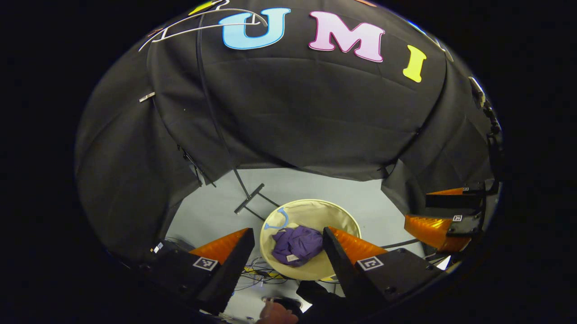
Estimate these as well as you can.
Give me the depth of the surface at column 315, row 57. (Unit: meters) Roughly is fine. Along the camera's viewing axis, the surface at column 315, row 57 is 0.42 meters out.
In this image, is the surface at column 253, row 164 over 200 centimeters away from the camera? No.
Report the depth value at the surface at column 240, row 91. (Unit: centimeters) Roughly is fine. The camera is separated from the surface at column 240, row 91 by 60 centimeters.
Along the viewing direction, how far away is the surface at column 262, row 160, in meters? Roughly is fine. Measured from the camera, the surface at column 262, row 160 is 1.15 meters away.
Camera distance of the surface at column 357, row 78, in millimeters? The camera sees the surface at column 357, row 78 at a depth of 477 millimeters.
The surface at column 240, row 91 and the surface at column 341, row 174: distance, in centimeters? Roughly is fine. The straight-line distance between the surface at column 240, row 91 and the surface at column 341, row 174 is 88 centimeters.
